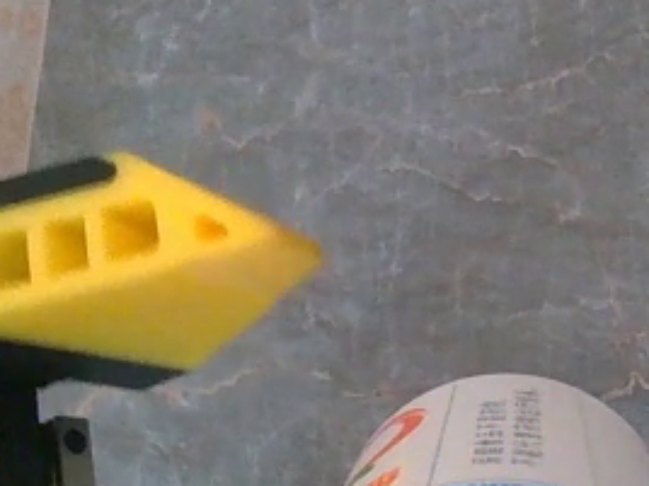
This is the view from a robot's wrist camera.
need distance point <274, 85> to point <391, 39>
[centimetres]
7.7 cm

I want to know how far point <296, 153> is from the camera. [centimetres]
46.1 cm

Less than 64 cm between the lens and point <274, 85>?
yes

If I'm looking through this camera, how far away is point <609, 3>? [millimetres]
338 mm

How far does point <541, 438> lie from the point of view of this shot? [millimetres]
94 mm

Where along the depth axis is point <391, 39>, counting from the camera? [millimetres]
417 mm

